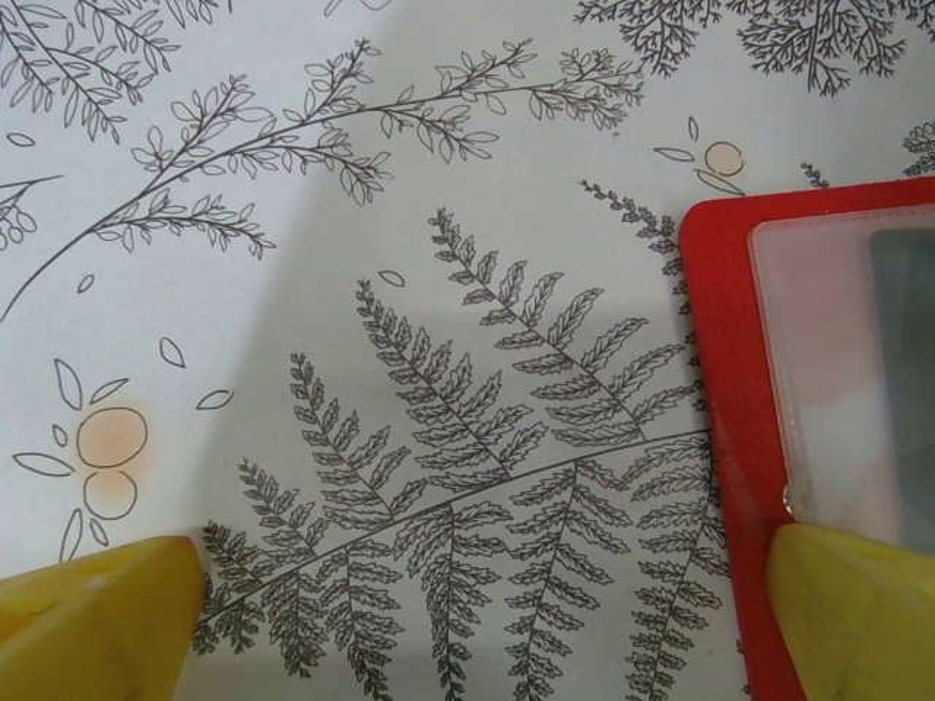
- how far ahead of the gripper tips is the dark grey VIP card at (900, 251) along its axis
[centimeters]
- 2.6 centimeters from the fingertips.
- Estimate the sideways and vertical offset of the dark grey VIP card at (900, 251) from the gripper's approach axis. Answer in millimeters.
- The in-plane displacement from the gripper axis to the dark grey VIP card at (900, 251) amounts to 72 millimeters right and 45 millimeters up.
